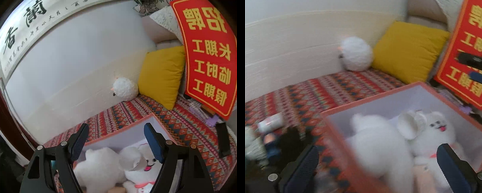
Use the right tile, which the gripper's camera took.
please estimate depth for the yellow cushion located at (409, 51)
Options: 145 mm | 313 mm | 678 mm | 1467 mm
678 mm
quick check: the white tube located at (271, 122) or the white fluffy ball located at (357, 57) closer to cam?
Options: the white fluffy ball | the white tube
the white tube
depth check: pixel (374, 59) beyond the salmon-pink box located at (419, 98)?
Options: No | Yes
Yes
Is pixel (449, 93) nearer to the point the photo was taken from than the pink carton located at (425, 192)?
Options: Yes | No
No
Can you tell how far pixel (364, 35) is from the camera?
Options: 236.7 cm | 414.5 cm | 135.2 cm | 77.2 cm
77.2 cm
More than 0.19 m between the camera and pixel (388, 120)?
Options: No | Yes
Yes
